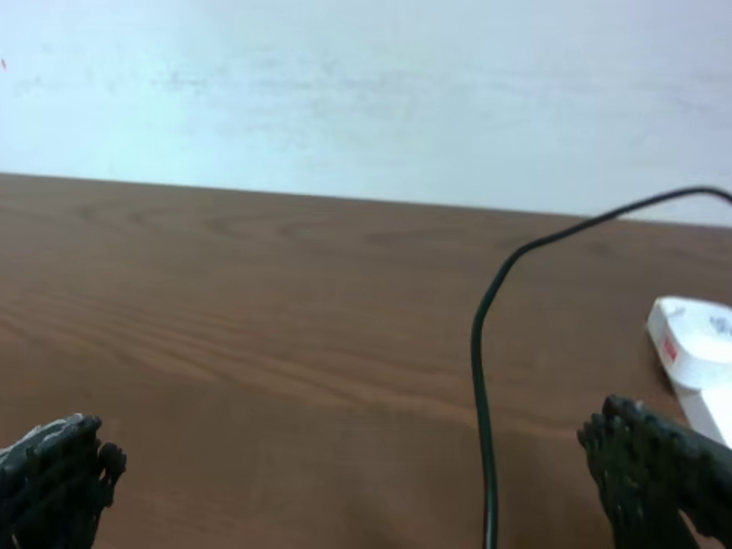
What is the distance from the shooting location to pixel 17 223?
0.595m

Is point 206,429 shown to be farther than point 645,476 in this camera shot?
Yes

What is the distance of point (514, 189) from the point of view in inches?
23.88

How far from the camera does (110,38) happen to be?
0.607 meters

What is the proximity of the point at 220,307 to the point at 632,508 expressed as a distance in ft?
1.276

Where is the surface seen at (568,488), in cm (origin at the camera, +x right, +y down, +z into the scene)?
(11.0, 11.7, 27.8)

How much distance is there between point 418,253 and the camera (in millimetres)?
510

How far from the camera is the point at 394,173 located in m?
0.627

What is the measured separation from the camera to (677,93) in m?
0.520

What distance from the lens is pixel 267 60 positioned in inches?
22.90

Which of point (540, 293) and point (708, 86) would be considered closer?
point (540, 293)

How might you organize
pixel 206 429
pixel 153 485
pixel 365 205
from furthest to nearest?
pixel 365 205 → pixel 206 429 → pixel 153 485

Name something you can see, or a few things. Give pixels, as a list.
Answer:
- cable (481, 400)

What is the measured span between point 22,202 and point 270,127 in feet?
1.212

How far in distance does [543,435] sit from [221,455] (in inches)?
7.76

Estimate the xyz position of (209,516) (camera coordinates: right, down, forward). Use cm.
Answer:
(-8.5, 13.1, 26.2)

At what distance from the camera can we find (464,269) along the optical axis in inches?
18.95

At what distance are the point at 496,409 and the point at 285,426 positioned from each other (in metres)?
0.137
